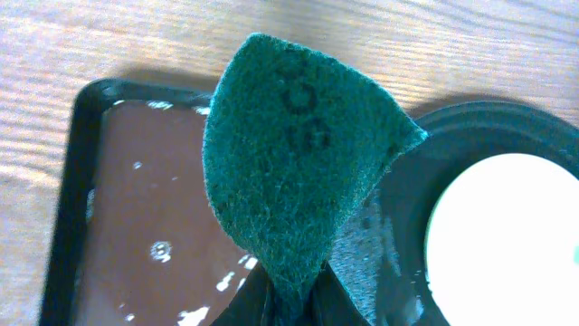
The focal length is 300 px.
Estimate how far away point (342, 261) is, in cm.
26.4
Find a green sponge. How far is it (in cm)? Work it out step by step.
Location: (310, 130)
Opposite edges: (231, 236), (350, 68)
Size in the image = sqrt((350 - 231)^2 + (236 - 68)^2) = 206 px
Real size: about 5.4 cm
Distance = focal length * real size / size in the image = 300 * 5.4 / 206 = 7.9 cm
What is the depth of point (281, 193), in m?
0.073
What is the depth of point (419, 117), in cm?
29.2
